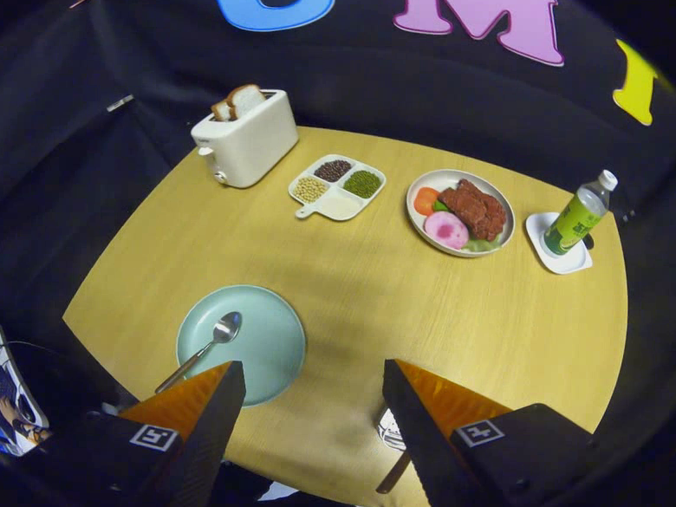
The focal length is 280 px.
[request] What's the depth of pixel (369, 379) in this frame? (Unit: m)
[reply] 0.343 m.
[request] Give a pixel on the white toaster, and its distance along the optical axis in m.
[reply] (244, 142), 0.481 m
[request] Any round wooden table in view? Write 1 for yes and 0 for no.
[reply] 1
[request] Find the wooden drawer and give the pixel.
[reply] Wooden drawer not found.
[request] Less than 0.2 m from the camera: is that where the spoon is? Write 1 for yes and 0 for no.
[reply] 0
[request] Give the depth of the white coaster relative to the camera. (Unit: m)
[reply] 0.399 m.
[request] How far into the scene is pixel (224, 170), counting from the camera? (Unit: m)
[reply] 0.520 m.
